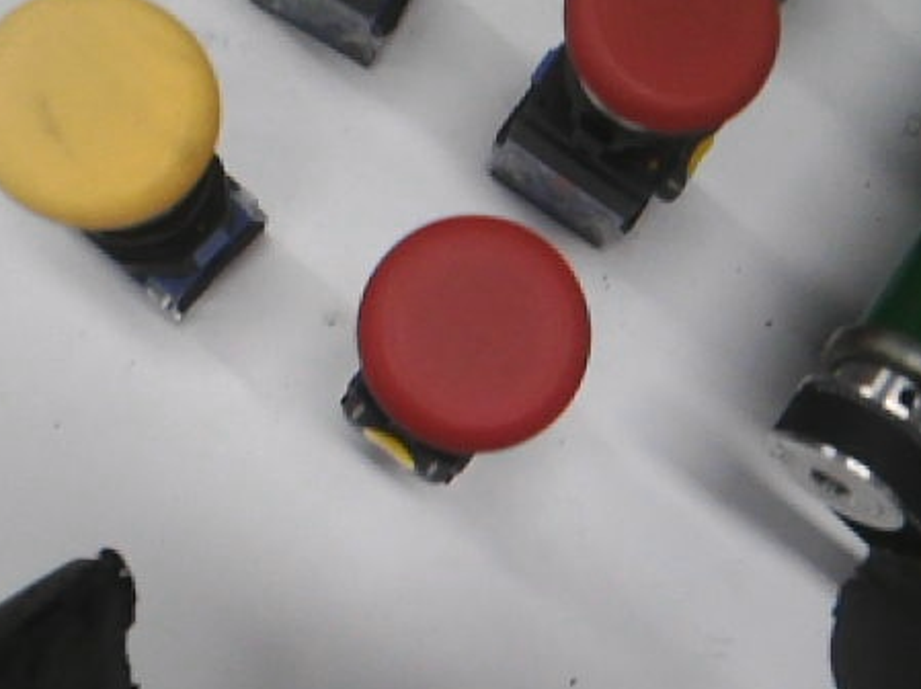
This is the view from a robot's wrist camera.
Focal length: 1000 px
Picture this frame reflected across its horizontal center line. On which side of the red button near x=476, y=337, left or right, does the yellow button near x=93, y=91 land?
Left.
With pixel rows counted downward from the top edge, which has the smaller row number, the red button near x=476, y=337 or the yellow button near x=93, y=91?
The yellow button.
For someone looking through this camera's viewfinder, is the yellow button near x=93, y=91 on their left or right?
Left.
